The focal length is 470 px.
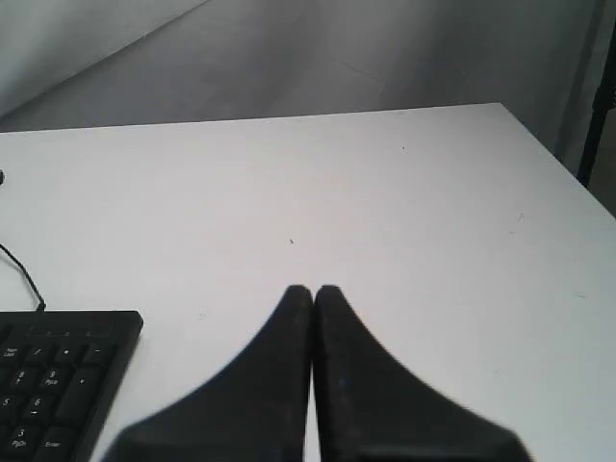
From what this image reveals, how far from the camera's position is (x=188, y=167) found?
57.5 centimetres

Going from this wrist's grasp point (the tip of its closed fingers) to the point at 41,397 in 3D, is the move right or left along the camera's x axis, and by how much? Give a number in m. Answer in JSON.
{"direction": "left", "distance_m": 0.159}

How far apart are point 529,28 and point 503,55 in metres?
0.057

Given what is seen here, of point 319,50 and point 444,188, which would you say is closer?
point 444,188

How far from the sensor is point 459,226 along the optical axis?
0.443 m

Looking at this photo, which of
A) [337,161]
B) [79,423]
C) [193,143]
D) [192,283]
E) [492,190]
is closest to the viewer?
[79,423]

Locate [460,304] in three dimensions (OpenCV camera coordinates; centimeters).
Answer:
(11.6, 7.0, 36.1)

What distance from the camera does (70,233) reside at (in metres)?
0.471

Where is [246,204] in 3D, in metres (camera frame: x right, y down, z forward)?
(-0.063, -0.008, 0.496)

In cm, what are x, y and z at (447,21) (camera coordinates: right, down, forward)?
(24.0, -32.7, 82.3)

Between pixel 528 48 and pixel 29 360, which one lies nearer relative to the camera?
pixel 29 360

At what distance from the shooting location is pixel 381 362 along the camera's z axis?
0.079m

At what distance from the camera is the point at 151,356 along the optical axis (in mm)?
337

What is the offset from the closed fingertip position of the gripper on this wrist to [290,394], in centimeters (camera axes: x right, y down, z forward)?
(-0.4, -0.8, -5.3)

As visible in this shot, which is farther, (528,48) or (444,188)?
(528,48)

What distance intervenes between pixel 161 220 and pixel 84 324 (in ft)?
0.536

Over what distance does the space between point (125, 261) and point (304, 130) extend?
312 millimetres

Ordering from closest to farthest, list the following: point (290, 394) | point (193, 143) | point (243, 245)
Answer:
point (290, 394) < point (243, 245) < point (193, 143)

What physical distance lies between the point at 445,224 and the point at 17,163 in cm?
52.9

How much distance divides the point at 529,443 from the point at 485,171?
1.040 ft

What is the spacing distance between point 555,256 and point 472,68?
22.16 inches

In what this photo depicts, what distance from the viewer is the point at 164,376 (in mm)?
322

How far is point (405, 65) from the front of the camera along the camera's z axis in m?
0.867

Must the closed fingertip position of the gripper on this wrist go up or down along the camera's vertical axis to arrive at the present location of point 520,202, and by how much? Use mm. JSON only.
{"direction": "up", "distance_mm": 43}

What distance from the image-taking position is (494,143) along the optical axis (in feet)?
1.898

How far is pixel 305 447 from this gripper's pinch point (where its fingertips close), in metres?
0.185

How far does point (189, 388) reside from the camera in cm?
31.3
